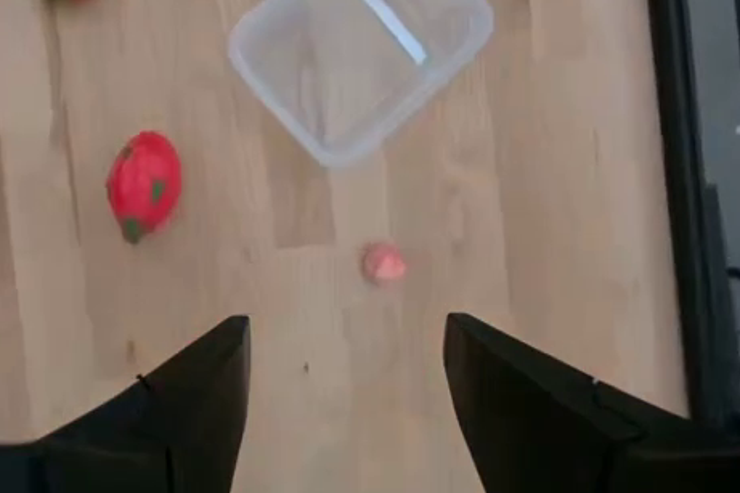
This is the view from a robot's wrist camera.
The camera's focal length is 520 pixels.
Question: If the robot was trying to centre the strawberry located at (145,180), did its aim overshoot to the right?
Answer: yes

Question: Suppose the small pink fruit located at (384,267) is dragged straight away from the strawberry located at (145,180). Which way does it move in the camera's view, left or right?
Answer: right

